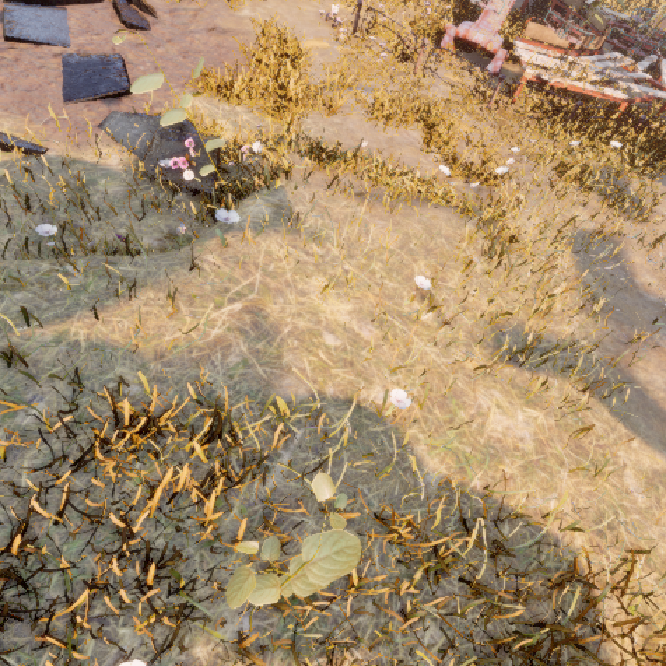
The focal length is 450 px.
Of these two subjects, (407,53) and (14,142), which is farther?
(407,53)

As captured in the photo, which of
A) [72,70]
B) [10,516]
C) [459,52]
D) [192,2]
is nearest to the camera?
[10,516]

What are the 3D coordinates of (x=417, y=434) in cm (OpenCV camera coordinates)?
(83, 99, 422)

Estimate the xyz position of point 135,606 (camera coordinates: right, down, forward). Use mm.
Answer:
(-1295, 1810, 2909)

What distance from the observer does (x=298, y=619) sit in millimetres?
2934

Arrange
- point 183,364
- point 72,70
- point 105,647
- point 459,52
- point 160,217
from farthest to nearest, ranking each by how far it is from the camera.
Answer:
point 459,52
point 72,70
point 160,217
point 183,364
point 105,647

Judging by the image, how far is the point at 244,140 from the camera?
334 inches

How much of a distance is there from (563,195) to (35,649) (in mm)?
9697

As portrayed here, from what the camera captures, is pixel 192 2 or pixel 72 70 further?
pixel 192 2

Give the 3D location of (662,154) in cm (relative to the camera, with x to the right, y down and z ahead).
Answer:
(788, -421, 1055)

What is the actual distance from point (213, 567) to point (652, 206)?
10.4 m

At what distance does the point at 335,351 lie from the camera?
4611mm

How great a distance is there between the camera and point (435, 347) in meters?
5.07

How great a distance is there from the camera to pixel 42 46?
883 centimetres

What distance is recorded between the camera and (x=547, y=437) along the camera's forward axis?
183 inches

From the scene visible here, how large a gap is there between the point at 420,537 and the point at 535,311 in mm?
3706

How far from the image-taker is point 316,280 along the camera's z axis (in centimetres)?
522

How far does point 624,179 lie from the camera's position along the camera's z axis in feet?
30.4

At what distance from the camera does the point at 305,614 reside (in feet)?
10.1

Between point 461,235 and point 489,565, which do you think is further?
point 461,235

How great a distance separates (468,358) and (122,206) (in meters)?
5.30

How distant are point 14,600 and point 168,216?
17.2 feet

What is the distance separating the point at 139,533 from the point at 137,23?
1087 cm
